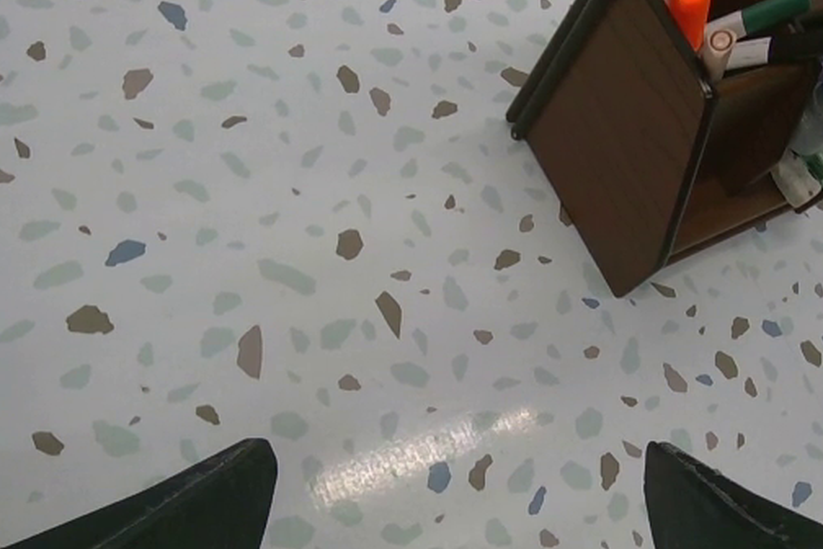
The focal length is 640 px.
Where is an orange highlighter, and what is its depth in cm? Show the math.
Position in the image: (689, 0)
Edge pixels: (669, 1), (709, 9)
Size in pixels = √((709 - 669)² + (9 - 1)²) = 41 px
True size ≈ 1.9 cm
Depth = focal length · true size / size in pixels = 640 · 1.9 / 41 = 29.7 cm
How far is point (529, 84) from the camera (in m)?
0.377
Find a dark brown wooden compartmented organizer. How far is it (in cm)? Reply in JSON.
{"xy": [657, 156], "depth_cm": 31.7}
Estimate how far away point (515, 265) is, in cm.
37.7
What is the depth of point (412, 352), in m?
0.340
